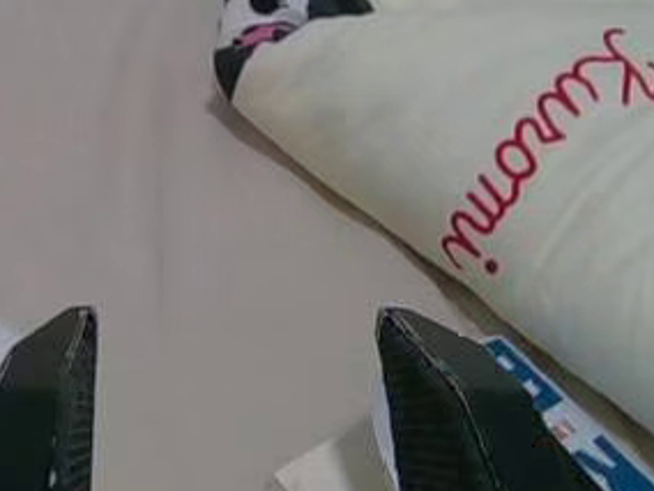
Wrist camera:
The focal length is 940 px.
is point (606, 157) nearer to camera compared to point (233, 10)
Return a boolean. true
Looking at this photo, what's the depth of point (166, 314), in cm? 46.4 cm or so.
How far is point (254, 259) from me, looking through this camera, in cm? Depth: 49.8 cm.
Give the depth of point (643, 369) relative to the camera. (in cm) Around 43.2 cm.
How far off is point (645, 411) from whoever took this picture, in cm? About 43.8 cm from the camera.
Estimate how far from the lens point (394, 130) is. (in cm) Around 48.8 cm.
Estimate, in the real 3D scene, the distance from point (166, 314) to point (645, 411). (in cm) It comes to 22.0 cm.
